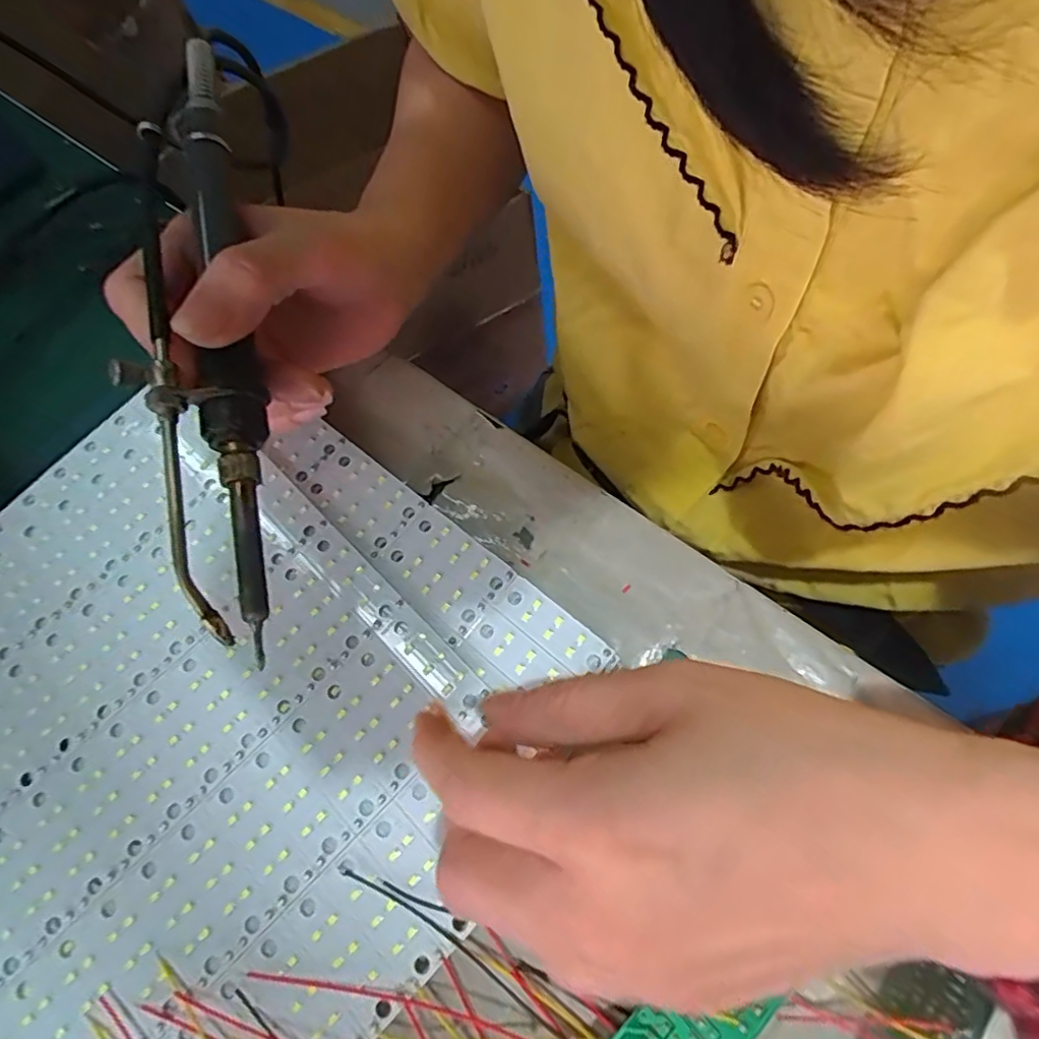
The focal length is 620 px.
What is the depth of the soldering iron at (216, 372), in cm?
19.4
